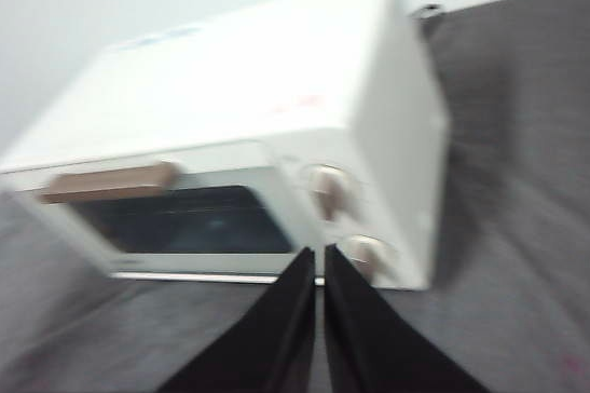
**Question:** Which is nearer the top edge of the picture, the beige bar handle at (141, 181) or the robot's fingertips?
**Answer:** the beige bar handle at (141, 181)

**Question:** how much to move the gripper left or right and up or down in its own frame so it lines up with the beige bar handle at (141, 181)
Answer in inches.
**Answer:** left 5.0 inches, then down 3.1 inches

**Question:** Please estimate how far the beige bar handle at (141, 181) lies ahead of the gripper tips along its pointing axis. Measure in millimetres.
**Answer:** 213 millimetres

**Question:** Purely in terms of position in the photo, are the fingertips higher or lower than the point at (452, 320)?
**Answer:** higher

